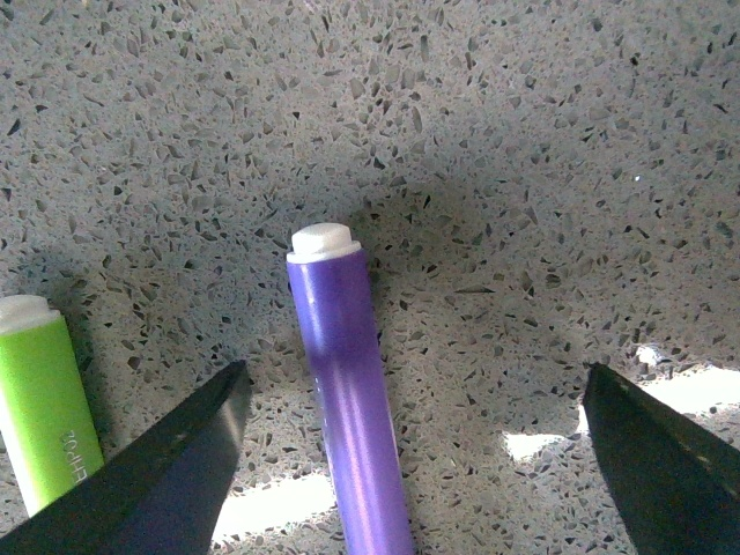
### I'd like the distance from the camera to point [147, 257].
10.0 cm

### What's the camera depth reading for point [665, 110]?
9.5 cm

### Can you tell how far point [494, 495] is from the camera?
10.9 cm

### At what distance from the camera does point [261, 360] appear?
10.4 cm

### How far is point [1, 275] from me, looking through this camera?
10.0 cm

### What is the distance between the camera and point [439, 106]?
9.4 cm

